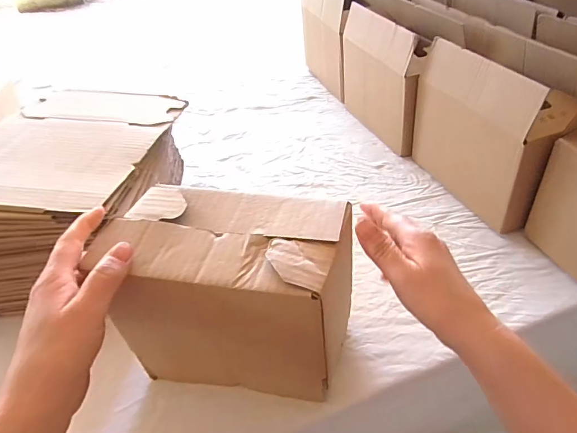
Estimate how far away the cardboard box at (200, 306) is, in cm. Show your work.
Edges: (81, 268), (351, 268)
Real span ≈ 26.2 cm
Apparent span = 351 - 81 = 270 px
Focal length ≈ 420 px
Depth = focal length * real span / apparent span = 420 * 26.2 / 270 = 40.8 cm
